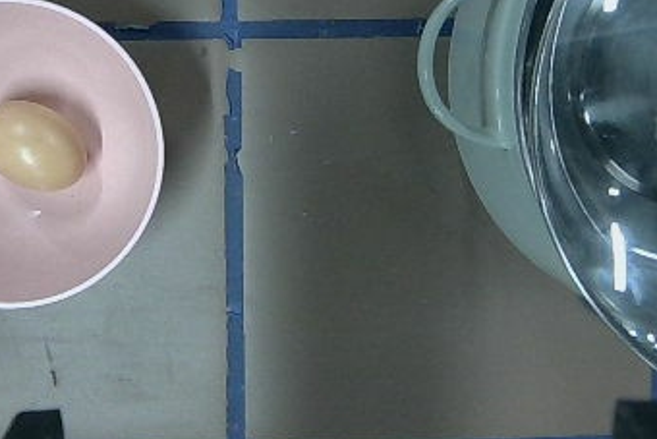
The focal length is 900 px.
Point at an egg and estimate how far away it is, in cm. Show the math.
Location: (31, 144)
Opposite edges: (14, 182), (50, 109)
Span in the image = sqrt((50 - 14)^2 + (182 - 109)^2) = 81 px
Physical span ≈ 4.4 cm
Distance from the camera = focal length * physical span / span in the image = 900 * 4.4 / 81 = 48.9 cm
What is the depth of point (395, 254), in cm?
49.9
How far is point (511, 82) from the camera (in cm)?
36.5
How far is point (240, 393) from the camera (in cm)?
50.4
